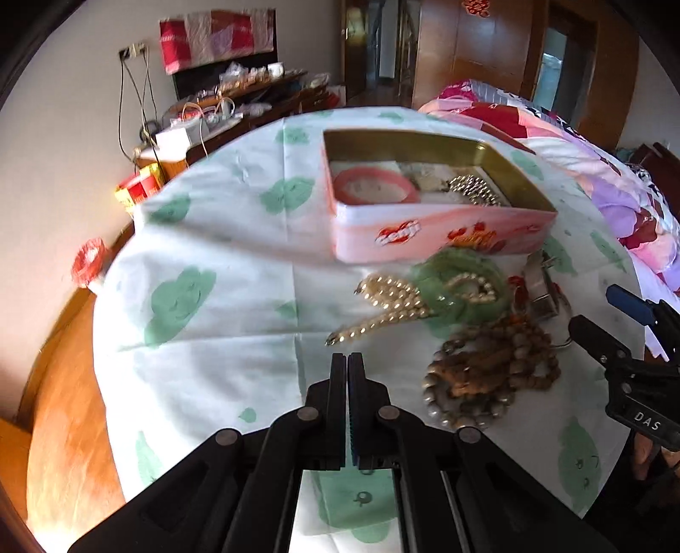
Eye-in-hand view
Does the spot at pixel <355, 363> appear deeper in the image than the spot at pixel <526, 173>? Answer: no
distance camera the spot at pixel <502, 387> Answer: 10.5 cm
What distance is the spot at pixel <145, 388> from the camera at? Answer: 11.2 cm
